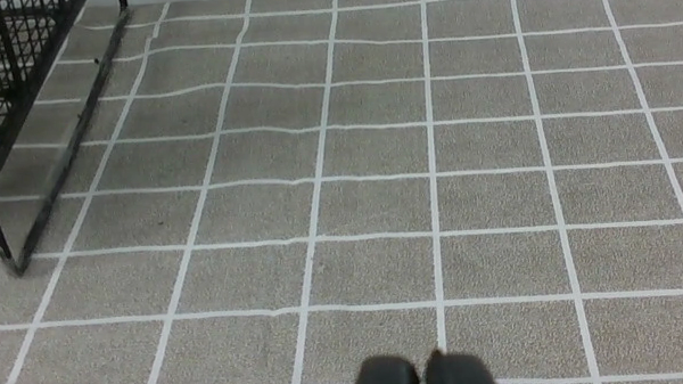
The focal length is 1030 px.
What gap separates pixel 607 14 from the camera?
53.1 cm

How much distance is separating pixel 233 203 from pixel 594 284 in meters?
0.150

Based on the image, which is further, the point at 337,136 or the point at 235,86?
the point at 235,86

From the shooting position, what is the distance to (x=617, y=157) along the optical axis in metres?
0.428

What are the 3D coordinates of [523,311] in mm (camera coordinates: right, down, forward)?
(63, 42, 359)

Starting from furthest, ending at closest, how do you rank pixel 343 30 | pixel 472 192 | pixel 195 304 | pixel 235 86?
pixel 343 30 → pixel 235 86 → pixel 472 192 → pixel 195 304

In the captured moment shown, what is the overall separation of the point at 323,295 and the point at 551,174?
0.373 ft

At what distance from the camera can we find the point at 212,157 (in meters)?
0.456

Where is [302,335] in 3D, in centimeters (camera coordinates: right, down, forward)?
(-1.4, 5.0, 36.1)

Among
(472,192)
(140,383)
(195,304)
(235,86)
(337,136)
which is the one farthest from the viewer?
(235,86)

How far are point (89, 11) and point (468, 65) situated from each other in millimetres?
225

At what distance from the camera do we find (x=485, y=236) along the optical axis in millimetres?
395

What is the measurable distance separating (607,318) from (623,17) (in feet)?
0.736

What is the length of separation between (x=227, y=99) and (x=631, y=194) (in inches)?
7.76

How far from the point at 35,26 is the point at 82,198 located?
94 millimetres

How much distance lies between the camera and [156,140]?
18.54 inches

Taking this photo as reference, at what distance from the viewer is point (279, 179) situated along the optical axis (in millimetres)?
438

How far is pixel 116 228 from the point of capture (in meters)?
0.421

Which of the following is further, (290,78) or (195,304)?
(290,78)

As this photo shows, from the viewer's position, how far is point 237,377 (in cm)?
34.7

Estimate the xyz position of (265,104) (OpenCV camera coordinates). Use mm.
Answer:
(-36, -42, 488)

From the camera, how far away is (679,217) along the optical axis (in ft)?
1.290
